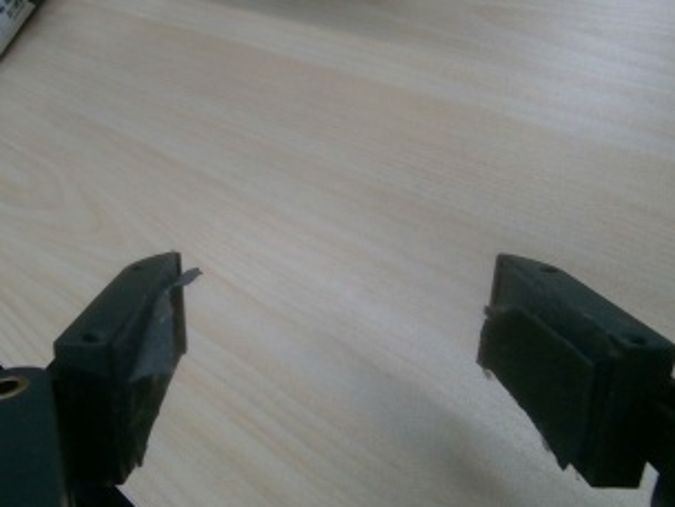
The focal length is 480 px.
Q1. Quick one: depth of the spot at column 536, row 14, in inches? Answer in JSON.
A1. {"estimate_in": 9.2}

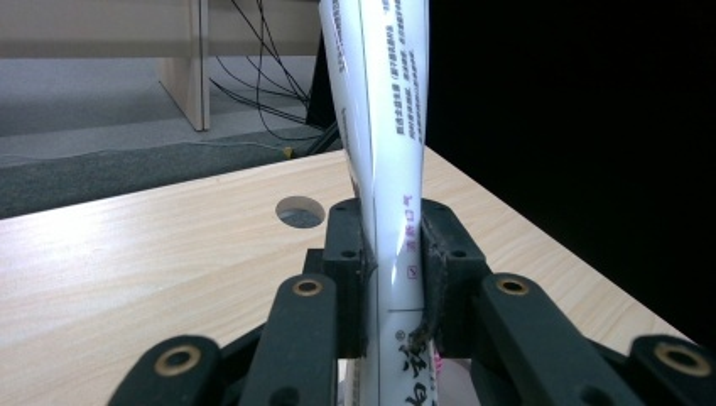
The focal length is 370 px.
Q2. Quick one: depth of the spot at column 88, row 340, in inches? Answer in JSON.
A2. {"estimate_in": 9.1}

